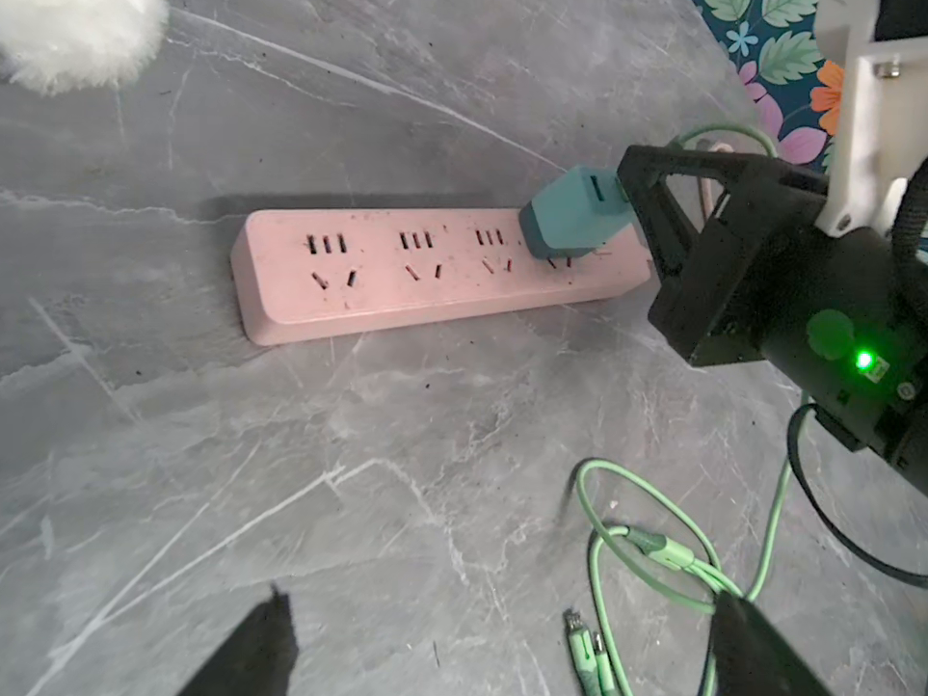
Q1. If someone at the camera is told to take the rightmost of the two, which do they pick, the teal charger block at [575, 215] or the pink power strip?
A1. the teal charger block

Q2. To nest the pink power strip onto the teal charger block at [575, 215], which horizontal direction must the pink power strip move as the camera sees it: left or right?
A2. right

